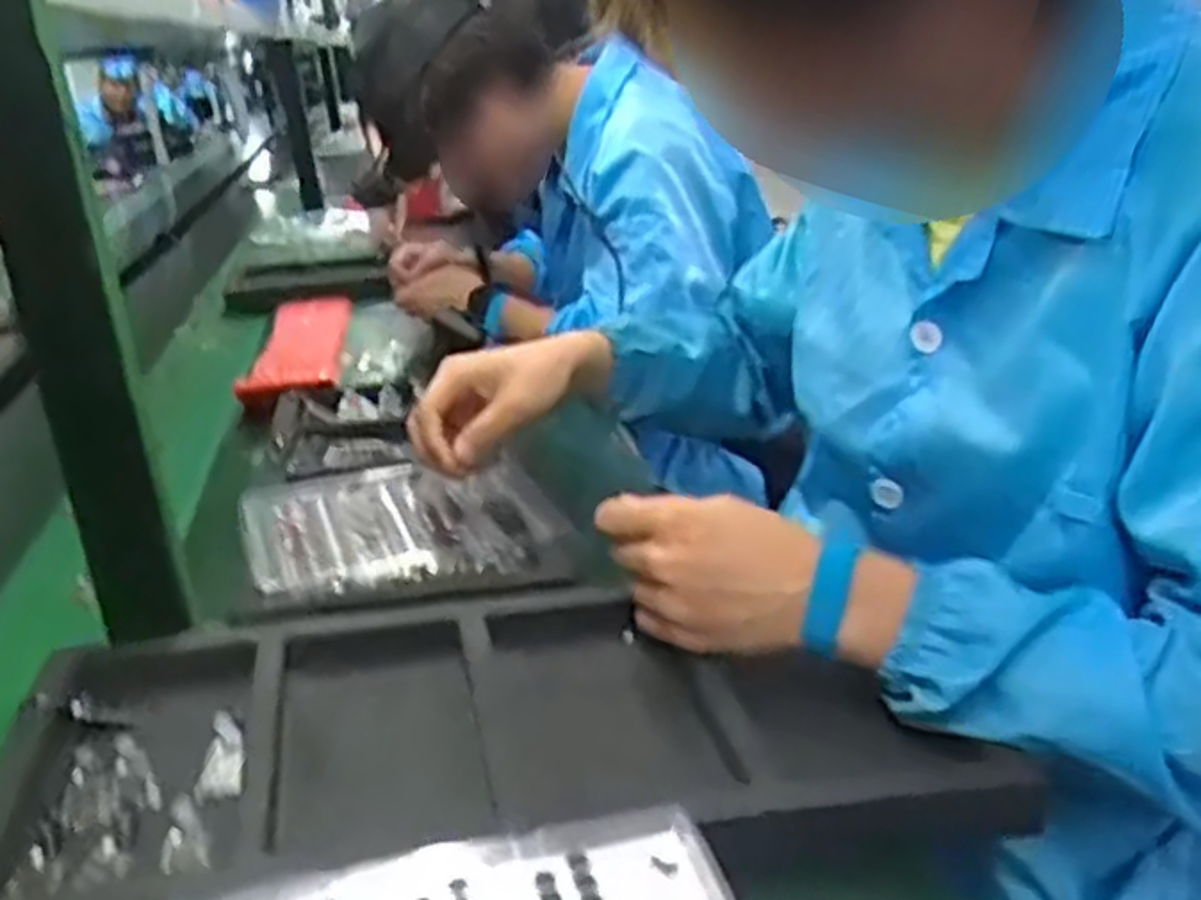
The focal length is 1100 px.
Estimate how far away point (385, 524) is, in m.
0.806
